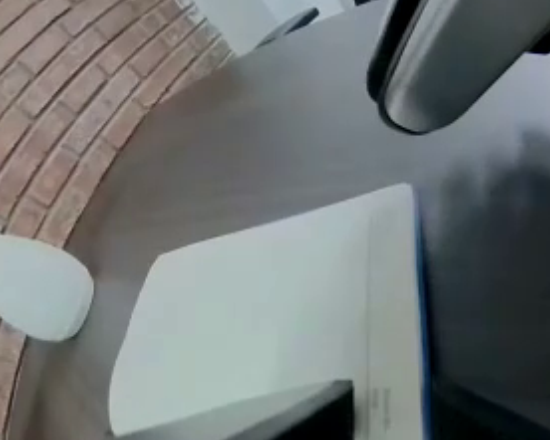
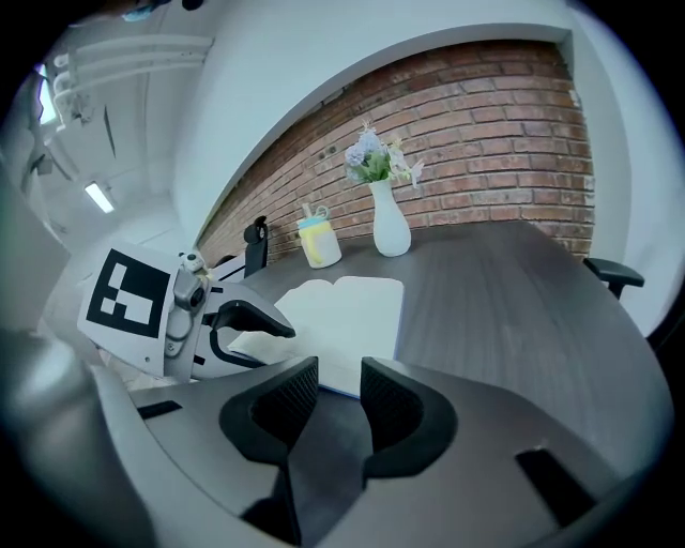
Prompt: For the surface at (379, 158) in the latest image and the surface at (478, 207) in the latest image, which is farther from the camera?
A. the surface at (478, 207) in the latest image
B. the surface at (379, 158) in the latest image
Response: A. the surface at (478, 207) in the latest image

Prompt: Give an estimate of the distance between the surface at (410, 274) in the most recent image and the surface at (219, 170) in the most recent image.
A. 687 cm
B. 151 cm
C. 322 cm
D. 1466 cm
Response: B. 151 cm

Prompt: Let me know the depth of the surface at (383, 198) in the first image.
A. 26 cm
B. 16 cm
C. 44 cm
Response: B. 16 cm

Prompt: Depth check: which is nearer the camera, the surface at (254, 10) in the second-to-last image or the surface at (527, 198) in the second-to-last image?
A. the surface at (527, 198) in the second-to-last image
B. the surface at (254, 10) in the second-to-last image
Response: A. the surface at (527, 198) in the second-to-last image

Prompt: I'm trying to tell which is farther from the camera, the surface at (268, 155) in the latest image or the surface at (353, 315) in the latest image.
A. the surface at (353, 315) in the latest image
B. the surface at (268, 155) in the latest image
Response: B. the surface at (268, 155) in the latest image

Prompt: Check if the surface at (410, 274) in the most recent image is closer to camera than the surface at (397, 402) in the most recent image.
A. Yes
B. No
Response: B. No

